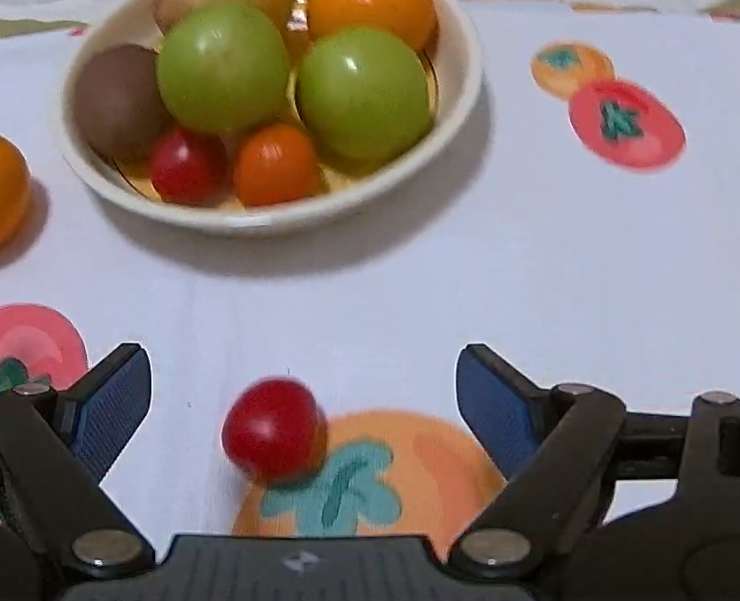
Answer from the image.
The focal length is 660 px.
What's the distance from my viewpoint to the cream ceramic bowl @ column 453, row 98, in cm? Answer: ~27.5cm
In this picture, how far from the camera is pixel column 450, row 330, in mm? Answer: ~247mm
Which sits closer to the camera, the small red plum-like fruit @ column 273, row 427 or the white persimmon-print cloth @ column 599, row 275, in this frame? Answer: the small red plum-like fruit
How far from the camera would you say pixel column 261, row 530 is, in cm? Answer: ~20.8cm
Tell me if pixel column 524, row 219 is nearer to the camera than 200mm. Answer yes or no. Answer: no
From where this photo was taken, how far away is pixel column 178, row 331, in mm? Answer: ~248mm
